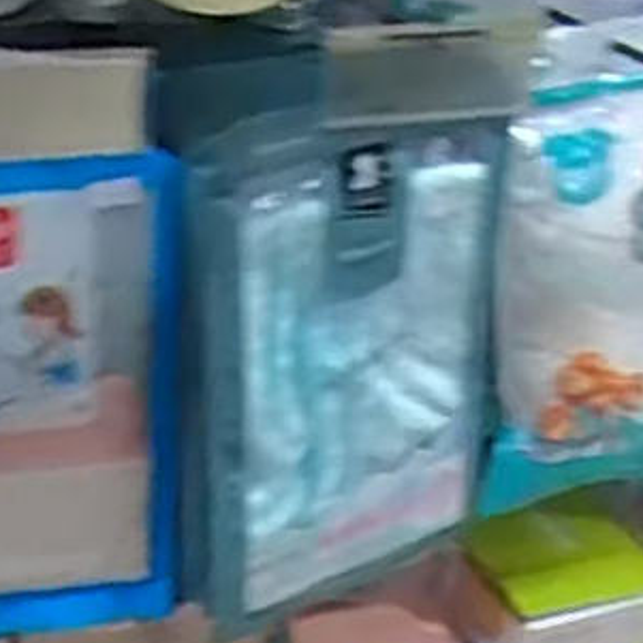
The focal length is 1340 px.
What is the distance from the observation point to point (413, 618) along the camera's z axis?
89.6 centimetres

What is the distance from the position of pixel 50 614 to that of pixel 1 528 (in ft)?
0.209

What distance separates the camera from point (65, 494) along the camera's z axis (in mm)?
669

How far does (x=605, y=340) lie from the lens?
29.93 inches

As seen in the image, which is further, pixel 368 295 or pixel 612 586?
pixel 612 586

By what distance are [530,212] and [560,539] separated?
318 millimetres

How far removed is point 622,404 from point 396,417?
152 mm

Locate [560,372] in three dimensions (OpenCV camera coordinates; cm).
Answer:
(13.4, 2.9, 75.4)

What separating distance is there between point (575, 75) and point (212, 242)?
24.8 centimetres

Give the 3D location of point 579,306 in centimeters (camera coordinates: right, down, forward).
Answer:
(14.4, -0.8, 74.6)

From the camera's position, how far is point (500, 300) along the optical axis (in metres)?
0.733

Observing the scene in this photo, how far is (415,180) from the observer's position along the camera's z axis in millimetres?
657

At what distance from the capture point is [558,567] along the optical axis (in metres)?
0.910

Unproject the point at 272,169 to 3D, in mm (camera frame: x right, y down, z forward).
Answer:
(-22, -68, 601)

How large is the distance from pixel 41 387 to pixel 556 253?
286 mm

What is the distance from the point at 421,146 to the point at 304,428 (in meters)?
0.151

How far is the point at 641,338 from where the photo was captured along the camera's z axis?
77.6cm

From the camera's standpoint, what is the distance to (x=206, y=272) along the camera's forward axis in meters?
0.615

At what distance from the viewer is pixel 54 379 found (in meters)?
0.637
